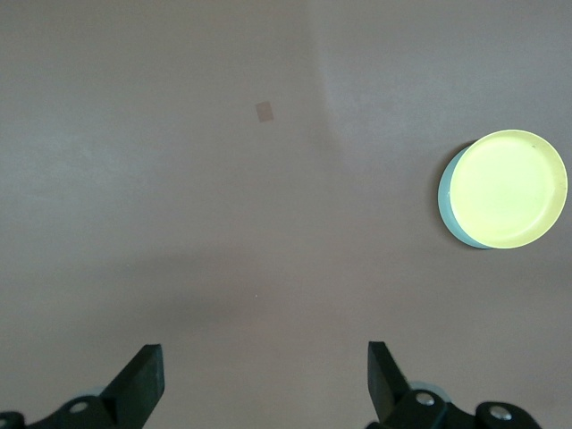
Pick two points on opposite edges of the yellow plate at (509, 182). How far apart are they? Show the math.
Actual span ≈ 18.7 cm
Edge pixels: (508, 130), (508, 248)
Span in pixels = 248 - 130 = 118 px
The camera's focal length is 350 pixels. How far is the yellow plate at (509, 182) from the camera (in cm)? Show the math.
Distance = focal length · actual span / span in pixels = 350 · 18.7 / 118 = 55.5 cm
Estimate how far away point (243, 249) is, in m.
0.581
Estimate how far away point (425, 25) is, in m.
0.538
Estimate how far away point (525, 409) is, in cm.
61.5
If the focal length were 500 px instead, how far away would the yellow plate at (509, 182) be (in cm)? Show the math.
Distance = focal length · actual span / span in pixels = 500 · 18.7 / 118 = 79.2 cm
